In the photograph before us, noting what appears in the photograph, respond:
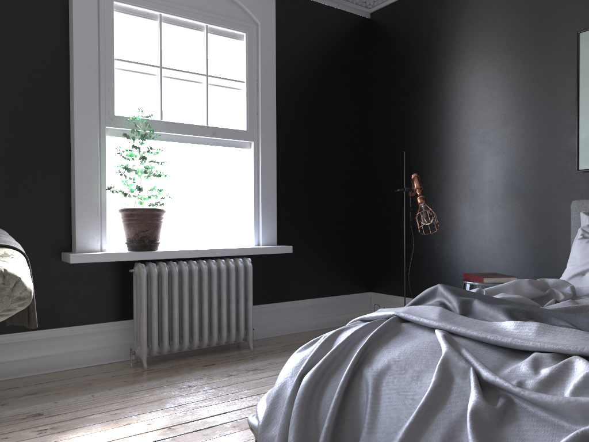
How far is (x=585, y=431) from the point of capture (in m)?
1.34

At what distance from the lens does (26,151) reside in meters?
3.81

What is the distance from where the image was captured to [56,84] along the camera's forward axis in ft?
12.9

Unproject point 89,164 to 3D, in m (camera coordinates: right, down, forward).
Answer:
(-1.58, -0.51, 3.94)

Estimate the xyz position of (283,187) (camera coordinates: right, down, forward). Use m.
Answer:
(-0.11, -0.44, 5.17)

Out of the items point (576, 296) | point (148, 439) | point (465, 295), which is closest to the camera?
point (465, 295)

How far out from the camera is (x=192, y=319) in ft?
14.0

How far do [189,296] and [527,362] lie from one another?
3.06 meters

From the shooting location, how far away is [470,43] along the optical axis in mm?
4771

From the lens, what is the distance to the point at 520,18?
436cm

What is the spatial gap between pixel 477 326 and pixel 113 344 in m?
3.08

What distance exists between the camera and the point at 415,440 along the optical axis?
1.72m

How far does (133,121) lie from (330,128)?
224 centimetres

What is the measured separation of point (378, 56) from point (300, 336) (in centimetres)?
321

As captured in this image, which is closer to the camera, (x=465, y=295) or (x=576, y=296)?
(x=465, y=295)

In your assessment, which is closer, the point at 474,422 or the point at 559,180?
the point at 474,422

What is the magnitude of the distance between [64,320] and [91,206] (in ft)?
3.00

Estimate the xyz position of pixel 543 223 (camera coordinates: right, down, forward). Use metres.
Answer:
(2.06, -0.06, 4.23)

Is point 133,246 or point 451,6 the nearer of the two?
point 133,246

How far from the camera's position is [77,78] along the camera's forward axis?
3881 millimetres

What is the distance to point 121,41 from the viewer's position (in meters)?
4.13

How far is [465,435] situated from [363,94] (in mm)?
4707

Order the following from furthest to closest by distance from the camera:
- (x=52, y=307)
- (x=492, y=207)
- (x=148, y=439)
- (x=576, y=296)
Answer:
1. (x=492, y=207)
2. (x=52, y=307)
3. (x=576, y=296)
4. (x=148, y=439)
